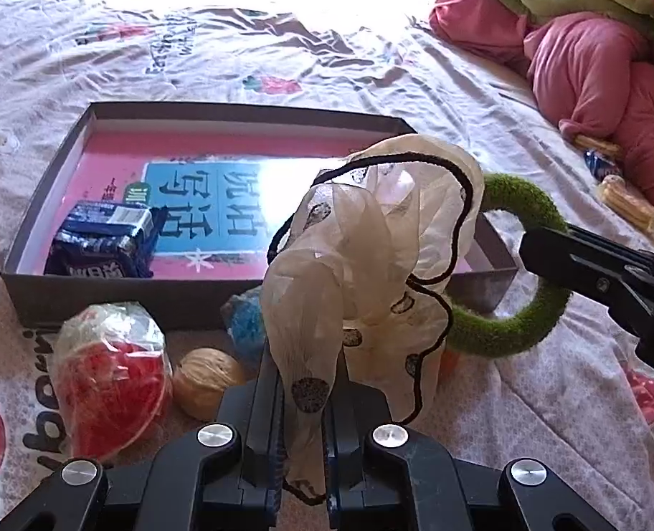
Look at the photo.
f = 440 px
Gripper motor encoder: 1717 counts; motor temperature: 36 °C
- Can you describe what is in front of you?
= My black gripper is holding a cream, see-through piece of fabric with dark spots and black trim above a patterned bedsheet. Around it are a shallow grey box with a pink inside, some small wrapped items, a brown nut and a fuzzy green ring. Pink fabric is bunched up in the top right corner.
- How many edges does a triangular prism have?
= A triangular prism has nine edges.
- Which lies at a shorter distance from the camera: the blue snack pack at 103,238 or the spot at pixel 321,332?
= spot at pixel 321,332
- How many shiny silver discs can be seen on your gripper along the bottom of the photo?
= Four
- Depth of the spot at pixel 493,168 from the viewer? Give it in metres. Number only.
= 0.466
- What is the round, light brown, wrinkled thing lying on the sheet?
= A walnut
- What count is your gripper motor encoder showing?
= My gripper motor encoder is showing 1717 counts.
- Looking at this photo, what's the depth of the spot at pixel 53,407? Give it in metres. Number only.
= 0.170
